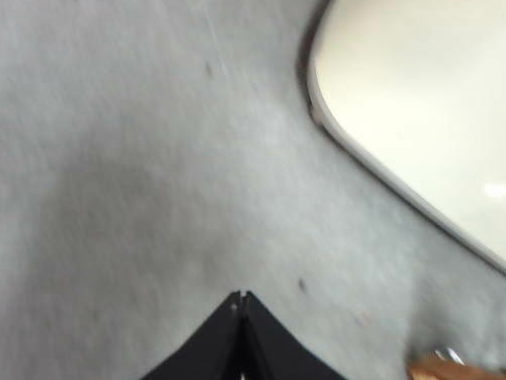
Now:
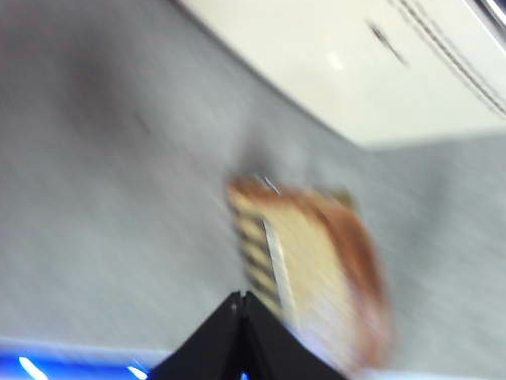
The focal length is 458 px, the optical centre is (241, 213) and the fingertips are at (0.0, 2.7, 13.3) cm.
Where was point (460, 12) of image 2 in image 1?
out of view
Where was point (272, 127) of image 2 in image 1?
[448, 279]
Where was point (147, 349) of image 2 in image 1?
out of view
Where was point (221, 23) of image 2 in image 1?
[381, 154]
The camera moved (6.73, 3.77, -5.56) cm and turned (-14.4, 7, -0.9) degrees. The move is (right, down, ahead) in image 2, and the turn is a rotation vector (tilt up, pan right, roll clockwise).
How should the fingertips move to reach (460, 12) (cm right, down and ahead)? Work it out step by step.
Same point in image 1: out of view, so can't triangulate
Estimated depth ~ 20.7 cm
Right of the camera = (x - centre x) * depth / focal length = (460 - 241) * 20.7 / 458 = 9.9 cm
Down from the camera = (y - centre y) * depth / focal length = (12 - 213) * 20.7 / 458 = -9.1 cm
From the fingertips = (right, down, depth) - fingertips = (9.9, -9.1, 20.7) - (0.0, 2.7, 13.3) = (9.9, -11.8, 7.4) cm
Is that point where the fingertips would close? no
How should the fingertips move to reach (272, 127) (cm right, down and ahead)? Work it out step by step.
Same point in image 1: (448, 279)
Lens distortion: small
With the camera's turn undone = (448, 279) rotated by (14.4, -7, 0.9) degrees = (383, 165)
Disparity in x = 383 - 272 = 111 px
Pixels from centre = 383 - 241 = 142 px
Depth = (focal length * move right - pixels from centre * move ahead) / disparity = (458 * 6.73 - 142 * (-5.56)) / 111 = (3082.34 - (-789.52)) / 111 = 3871.86 / 111 = 34.9 cm
Right of the camera = (x - centre x) * depth / focal length = (272 - 241) * 34.9 / 458 = 2.4 cm
Down from the camera = (y - centre y) * depth / focal length = (127 - 213) * 34.9 / 458 = -6.6 cm
From the fingertips = (right, down, depth) - fingertips = (2.4, -6.6, 34.9) - (0.0, 2.7, 13.3) = (2.4, -9.3, 21.6) cm
Is that point where the fingertips would close? no
